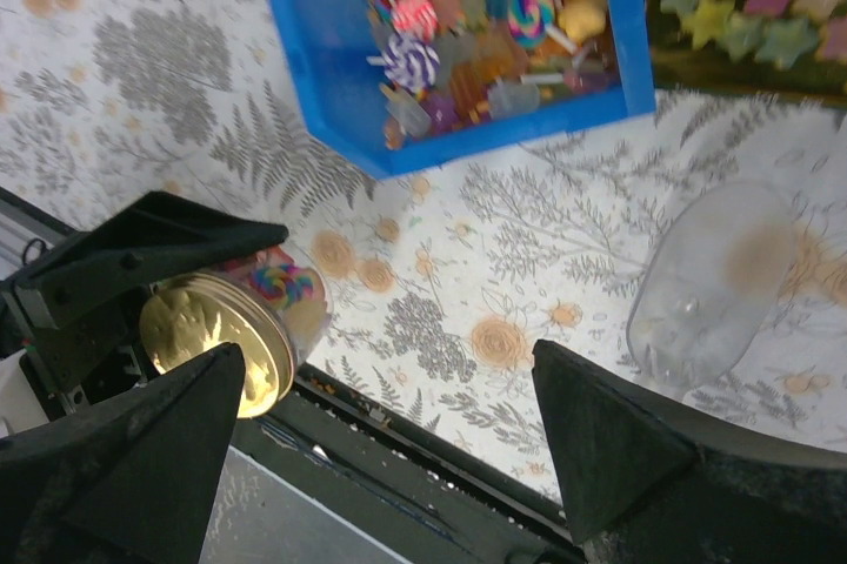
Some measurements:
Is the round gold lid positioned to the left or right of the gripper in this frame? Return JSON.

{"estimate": "left"}

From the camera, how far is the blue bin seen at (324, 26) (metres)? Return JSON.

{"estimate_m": 0.252}

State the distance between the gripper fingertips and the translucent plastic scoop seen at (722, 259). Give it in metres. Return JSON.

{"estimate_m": 0.243}

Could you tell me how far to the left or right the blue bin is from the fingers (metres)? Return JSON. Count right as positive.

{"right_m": -0.032}

